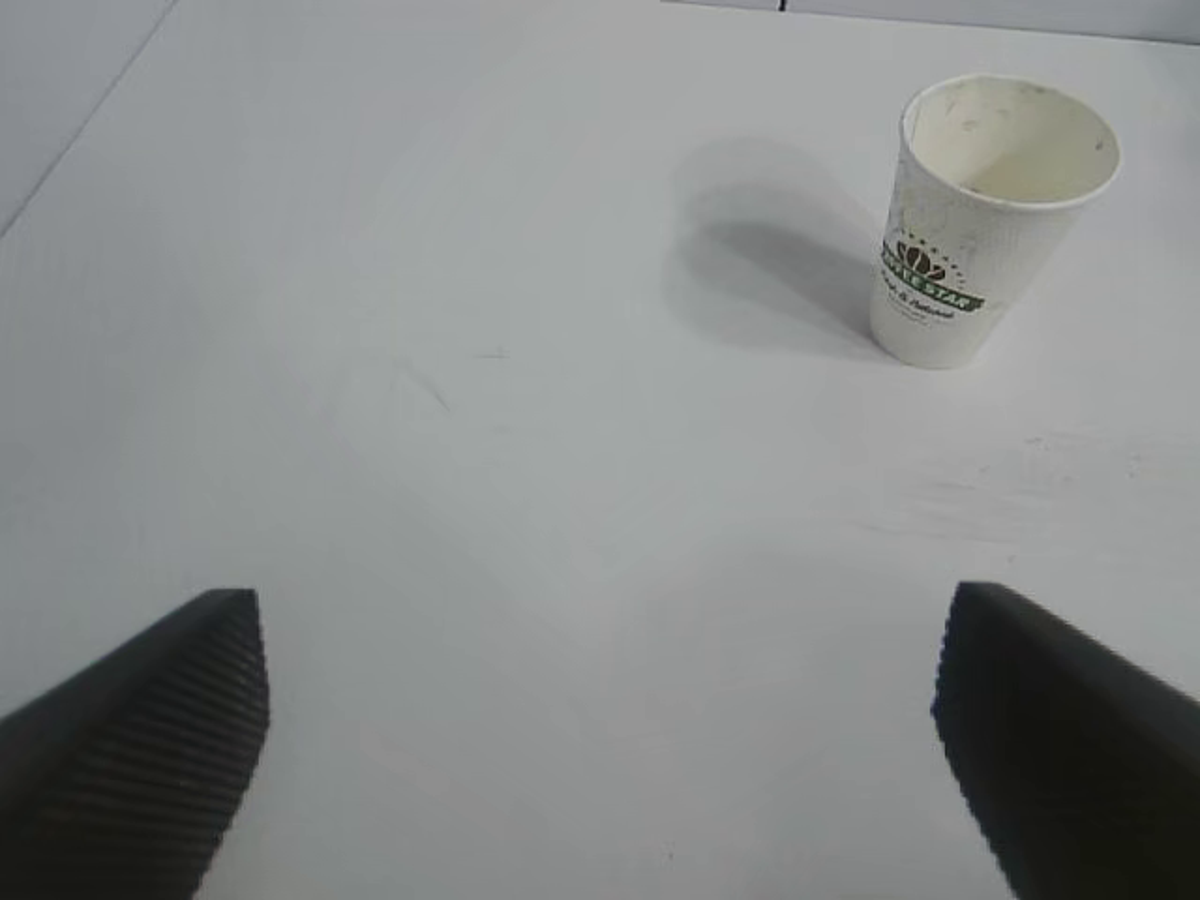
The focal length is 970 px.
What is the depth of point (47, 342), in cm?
48.4
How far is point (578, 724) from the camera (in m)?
0.374
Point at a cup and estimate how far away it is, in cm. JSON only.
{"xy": [1005, 158], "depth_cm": 45.4}
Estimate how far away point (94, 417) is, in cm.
45.8
